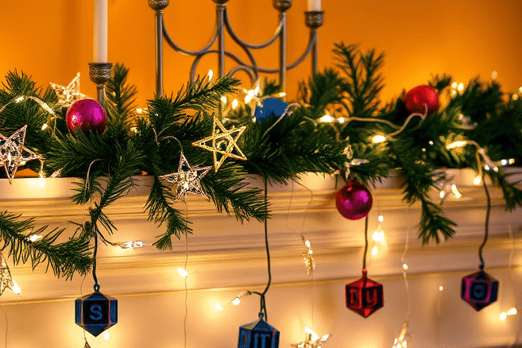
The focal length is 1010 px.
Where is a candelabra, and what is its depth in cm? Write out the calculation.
Pixel: (226, 29)
Edges: (154, 33), (318, 45)
Span in pixels = √((318 - 154)² + (45 - 33)²) = 164 px
Actual span ≈ 22.9 cm
Depth = focal length · actual span / span in pixels = 1010 · 22.9 / 164 = 141.0 cm
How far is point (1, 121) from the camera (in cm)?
116.5
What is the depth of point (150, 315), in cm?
132.6
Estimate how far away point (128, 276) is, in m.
1.291
